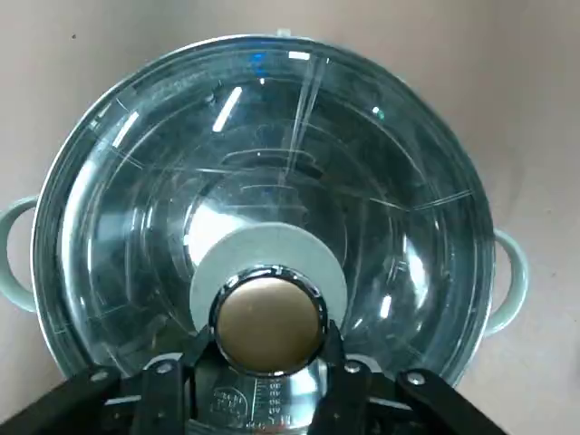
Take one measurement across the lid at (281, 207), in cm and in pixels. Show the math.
True size ~ 21.5 cm
Edge pixels: (40, 202), (489, 212)
Apparent size = sqrt((489 - 40)**2 + (212 - 202)**2) = 449 px
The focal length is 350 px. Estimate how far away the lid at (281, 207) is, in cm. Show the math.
Depth = focal length * true size / apparent size = 350 * 21.5 / 449 = 16.8 cm
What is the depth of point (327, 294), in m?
0.143
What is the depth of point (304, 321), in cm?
12.9
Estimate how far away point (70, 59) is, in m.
0.291
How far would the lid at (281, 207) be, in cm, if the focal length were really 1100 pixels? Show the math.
Depth = focal length * true size / apparent size = 1100 * 21.5 / 449 = 52.7 cm
